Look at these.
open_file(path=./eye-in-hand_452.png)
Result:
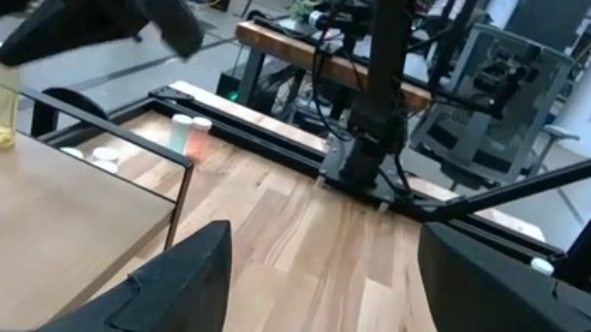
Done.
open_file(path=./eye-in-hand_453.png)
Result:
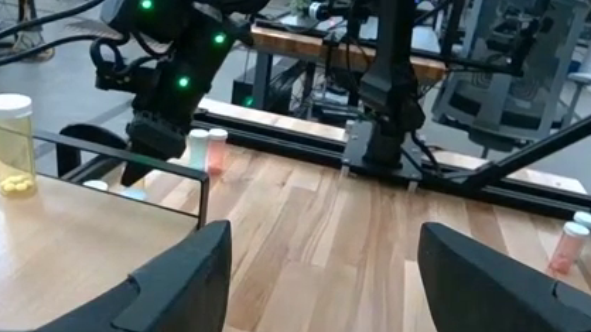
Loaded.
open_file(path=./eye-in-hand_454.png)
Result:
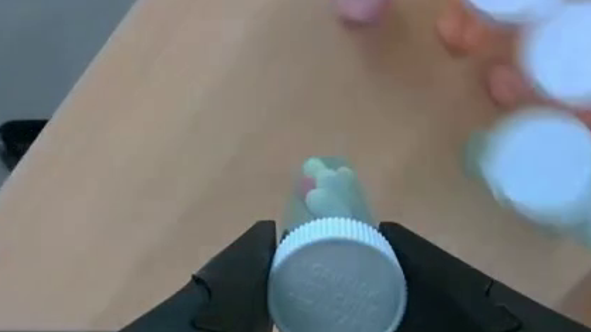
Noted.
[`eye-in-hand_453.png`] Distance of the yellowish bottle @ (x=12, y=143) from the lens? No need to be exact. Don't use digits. twenty-eight centimetres
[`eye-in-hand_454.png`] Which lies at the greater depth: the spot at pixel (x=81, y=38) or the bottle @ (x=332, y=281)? the spot at pixel (x=81, y=38)
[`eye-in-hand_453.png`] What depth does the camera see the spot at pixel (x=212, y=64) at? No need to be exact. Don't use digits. forty-seven centimetres
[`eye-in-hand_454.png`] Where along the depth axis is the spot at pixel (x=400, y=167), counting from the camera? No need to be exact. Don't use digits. nineteen centimetres
